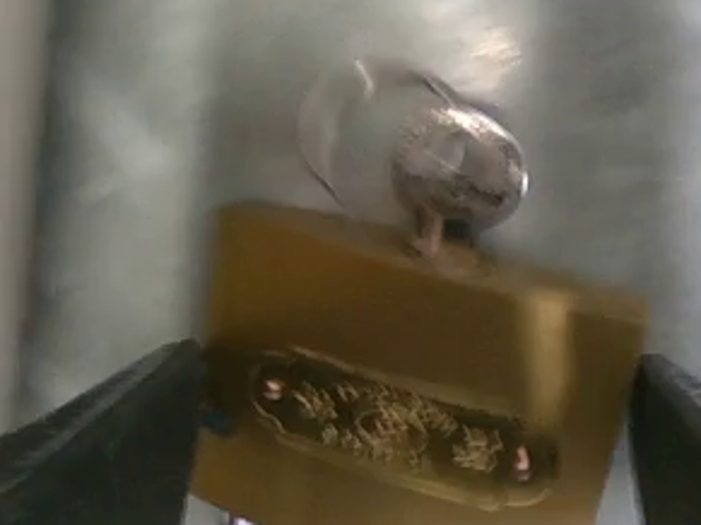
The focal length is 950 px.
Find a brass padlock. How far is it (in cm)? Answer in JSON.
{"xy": [420, 388], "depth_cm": 13.4}
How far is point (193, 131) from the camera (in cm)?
15.1
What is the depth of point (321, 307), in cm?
13.6
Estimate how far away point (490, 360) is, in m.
0.132
